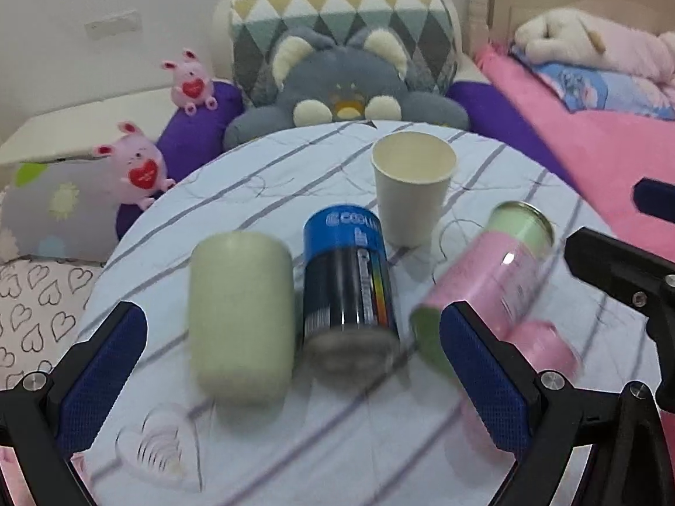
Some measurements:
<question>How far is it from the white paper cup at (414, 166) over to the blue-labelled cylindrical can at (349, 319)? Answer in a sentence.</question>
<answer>The 3D distance between the white paper cup at (414, 166) and the blue-labelled cylindrical can at (349, 319) comes to 5.6 in.</answer>
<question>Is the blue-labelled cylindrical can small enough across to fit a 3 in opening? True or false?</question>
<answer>true</answer>
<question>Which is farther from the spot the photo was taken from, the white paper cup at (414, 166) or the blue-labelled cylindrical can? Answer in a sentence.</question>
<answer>As for the white paper cup at (414, 166) and the blue-labelled cylindrical can, the farther away is the white paper cup.</answer>
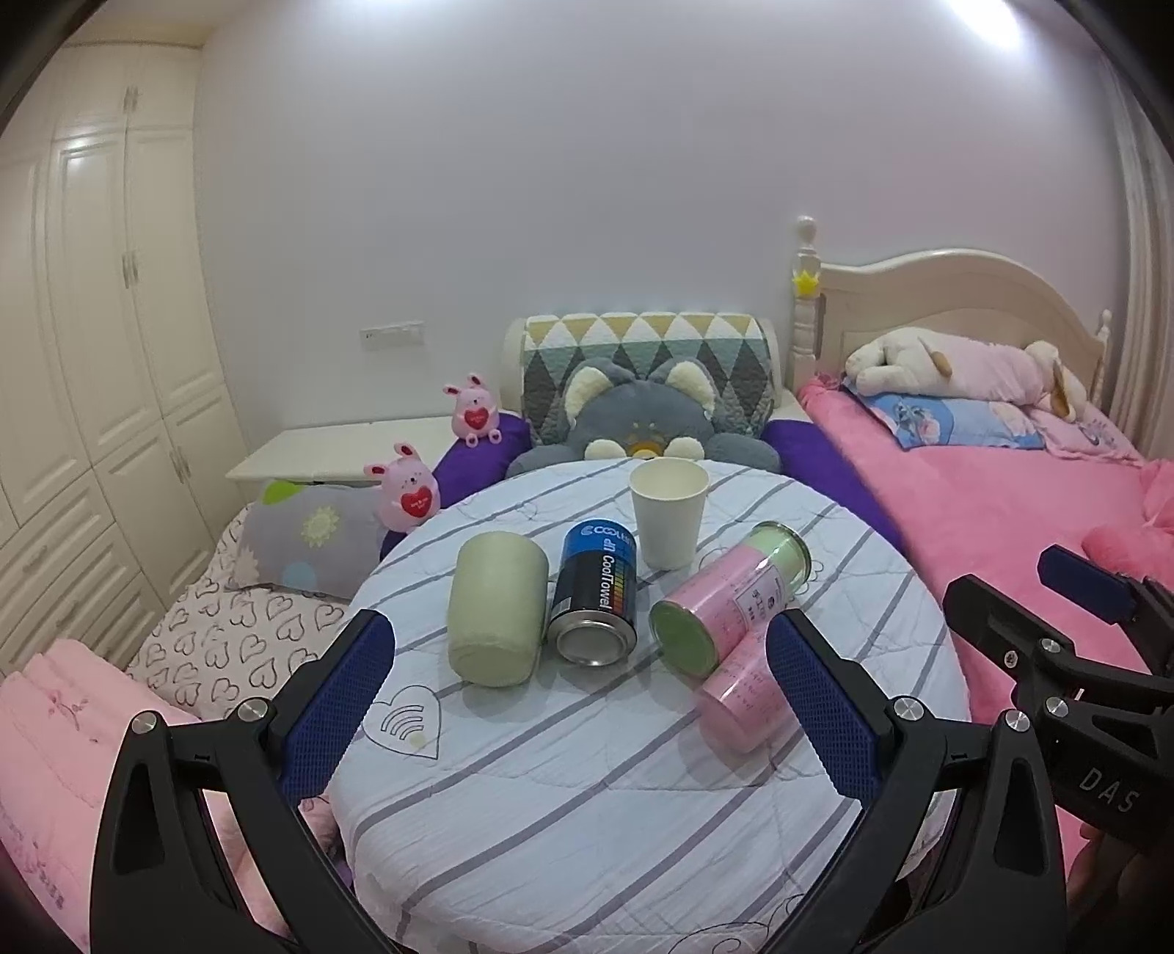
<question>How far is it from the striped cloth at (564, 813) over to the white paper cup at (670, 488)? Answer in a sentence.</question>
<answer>The 3D distance between the striped cloth at (564, 813) and the white paper cup at (670, 488) comes to 11.0 in.</answer>
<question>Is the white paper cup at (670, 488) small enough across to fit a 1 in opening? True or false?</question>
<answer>false</answer>
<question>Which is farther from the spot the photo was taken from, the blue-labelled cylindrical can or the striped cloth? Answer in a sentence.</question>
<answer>As for the blue-labelled cylindrical can and the striped cloth, the farther away is the blue-labelled cylindrical can.</answer>
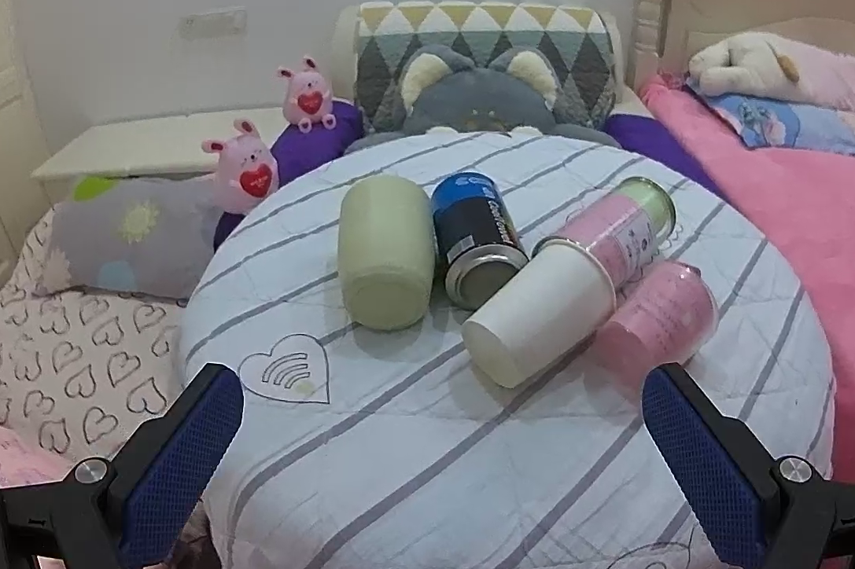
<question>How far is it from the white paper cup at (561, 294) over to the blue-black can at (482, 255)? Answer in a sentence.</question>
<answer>The 3D distance between the white paper cup at (561, 294) and the blue-black can at (482, 255) comes to 2.6 in.</answer>
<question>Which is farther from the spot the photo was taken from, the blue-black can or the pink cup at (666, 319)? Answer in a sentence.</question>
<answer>As for the blue-black can and the pink cup at (666, 319), the farther away is the blue-black can.</answer>
